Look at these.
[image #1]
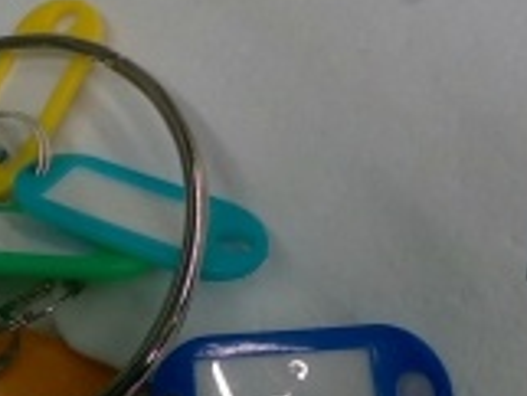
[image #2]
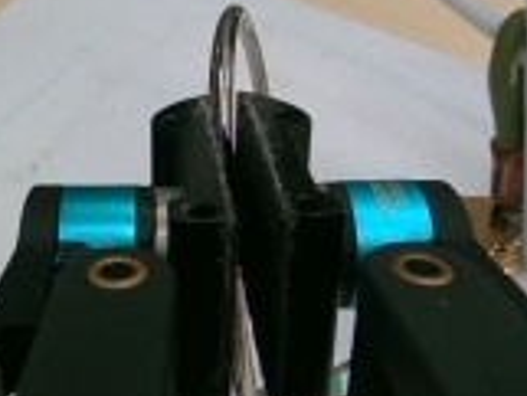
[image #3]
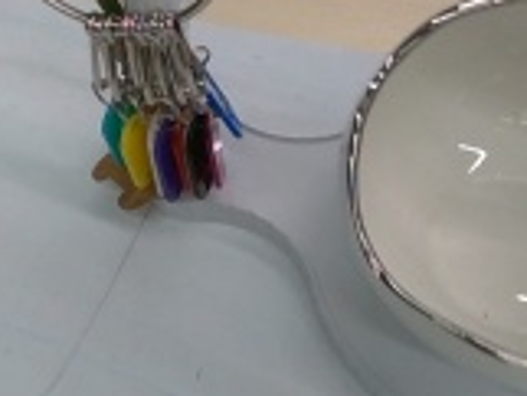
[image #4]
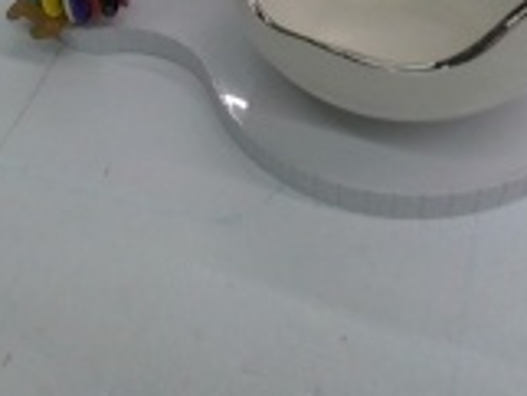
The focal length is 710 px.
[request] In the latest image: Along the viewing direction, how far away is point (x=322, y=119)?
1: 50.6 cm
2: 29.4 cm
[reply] 2
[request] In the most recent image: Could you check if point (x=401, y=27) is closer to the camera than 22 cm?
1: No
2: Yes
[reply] 1
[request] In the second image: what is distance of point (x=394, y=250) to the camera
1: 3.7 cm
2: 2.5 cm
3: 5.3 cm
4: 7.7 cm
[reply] 4
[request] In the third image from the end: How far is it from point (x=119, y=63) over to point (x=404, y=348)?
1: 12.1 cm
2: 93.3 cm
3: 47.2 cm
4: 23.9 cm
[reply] 3
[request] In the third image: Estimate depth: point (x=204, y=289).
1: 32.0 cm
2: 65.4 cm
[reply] 1
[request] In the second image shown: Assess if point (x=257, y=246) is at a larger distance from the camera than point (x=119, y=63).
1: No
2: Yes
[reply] 1
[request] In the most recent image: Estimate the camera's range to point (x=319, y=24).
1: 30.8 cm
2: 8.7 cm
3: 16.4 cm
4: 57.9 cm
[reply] 1
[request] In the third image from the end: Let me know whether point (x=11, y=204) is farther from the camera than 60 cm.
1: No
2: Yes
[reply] 1
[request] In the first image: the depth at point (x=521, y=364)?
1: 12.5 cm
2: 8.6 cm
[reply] 1
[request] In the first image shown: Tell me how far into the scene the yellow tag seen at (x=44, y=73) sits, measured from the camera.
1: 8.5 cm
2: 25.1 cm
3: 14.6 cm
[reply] 3
